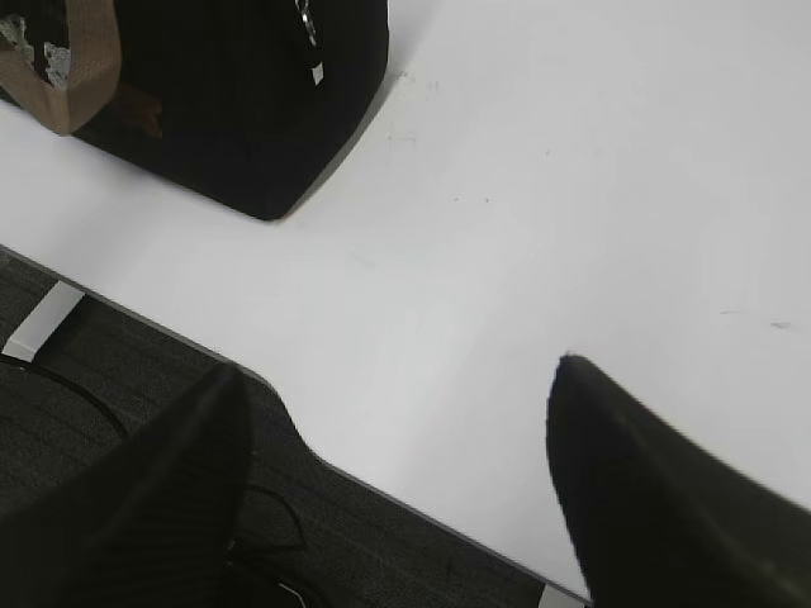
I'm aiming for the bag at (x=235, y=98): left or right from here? left
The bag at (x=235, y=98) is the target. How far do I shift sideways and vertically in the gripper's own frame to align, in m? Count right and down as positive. -0.082, -0.026
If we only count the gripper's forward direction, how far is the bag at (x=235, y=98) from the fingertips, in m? 0.237
